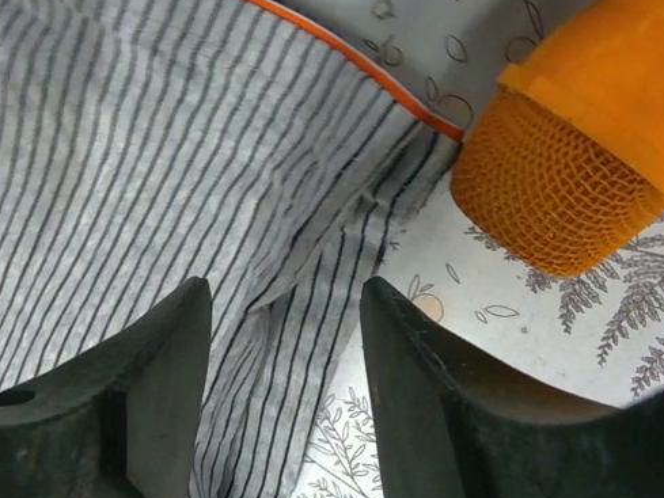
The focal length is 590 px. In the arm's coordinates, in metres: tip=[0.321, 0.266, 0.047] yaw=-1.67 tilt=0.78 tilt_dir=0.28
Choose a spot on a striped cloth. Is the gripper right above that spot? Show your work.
Striped cloth: pixel (192, 143)
Spot straight below the gripper: (332, 254)
Error right in the image ≈ -0.044 m
Error up in the image ≈ 0.036 m
Image right, in the arm's axes = (cos(yaw), sin(yaw)) = (cos(-1.67), sin(-1.67)) = (-0.099, -0.995)
Image up, in the arm's axes = (-sin(yaw), cos(yaw)) = (0.995, -0.099)
Move = error right · image right + error up · image up = -0.044 · (-0.099, -0.995) + 0.036 · (0.995, -0.099) = (0.040, 0.040) m
Target = tip + move = (0.321, 0.266) + (0.040, 0.040) = (0.361, 0.306) m
Distance to move = √(0.040² + 0.040²) = 0.057 m
Lined up (within 0.02 m)? 0.057 ≥ 0.02, so no
